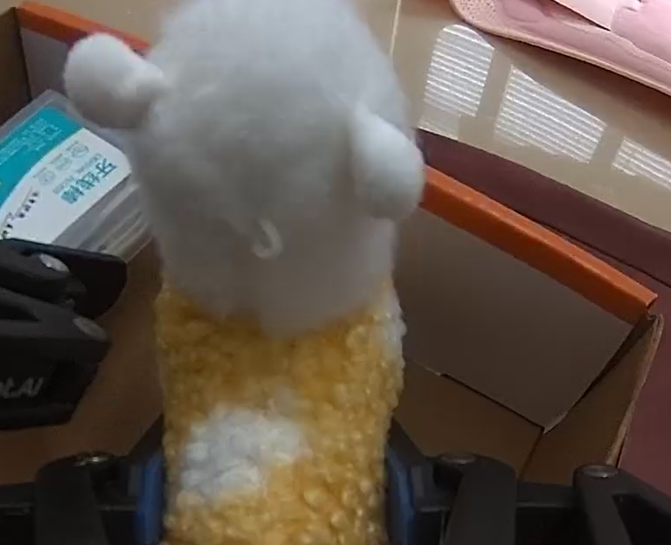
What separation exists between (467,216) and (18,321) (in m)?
0.107

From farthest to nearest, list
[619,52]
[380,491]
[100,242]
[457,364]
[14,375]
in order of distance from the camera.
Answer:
[619,52] > [457,364] > [100,242] > [380,491] > [14,375]

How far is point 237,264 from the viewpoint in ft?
0.334

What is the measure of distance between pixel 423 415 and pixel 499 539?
0.413ft

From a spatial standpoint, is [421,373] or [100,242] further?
[421,373]

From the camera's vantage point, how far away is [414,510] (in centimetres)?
9.7

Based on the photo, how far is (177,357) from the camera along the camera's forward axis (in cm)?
11.8

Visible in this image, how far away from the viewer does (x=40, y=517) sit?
7.4cm

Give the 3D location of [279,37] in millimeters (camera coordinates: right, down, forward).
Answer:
(-7, -32, 85)

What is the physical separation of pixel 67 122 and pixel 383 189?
0.430 feet

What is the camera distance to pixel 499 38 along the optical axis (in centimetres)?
33.7

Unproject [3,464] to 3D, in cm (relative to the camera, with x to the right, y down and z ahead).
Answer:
(-10.1, 6.0, 17.6)

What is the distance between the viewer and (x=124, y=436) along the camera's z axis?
18.7cm

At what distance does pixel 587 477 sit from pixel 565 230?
16.7 cm

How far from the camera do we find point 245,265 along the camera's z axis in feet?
0.334

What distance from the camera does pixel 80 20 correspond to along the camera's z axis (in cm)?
19.2

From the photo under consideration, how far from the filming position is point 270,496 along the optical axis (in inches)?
4.01

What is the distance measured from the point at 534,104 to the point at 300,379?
243 millimetres

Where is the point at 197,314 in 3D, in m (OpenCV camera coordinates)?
(-0.025, 0.008, 0.117)

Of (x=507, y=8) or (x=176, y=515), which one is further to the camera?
(x=507, y=8)

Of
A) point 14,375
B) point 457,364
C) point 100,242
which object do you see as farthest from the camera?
point 457,364

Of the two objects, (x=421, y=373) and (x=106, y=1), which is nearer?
(x=421, y=373)

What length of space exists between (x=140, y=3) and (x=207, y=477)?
314mm
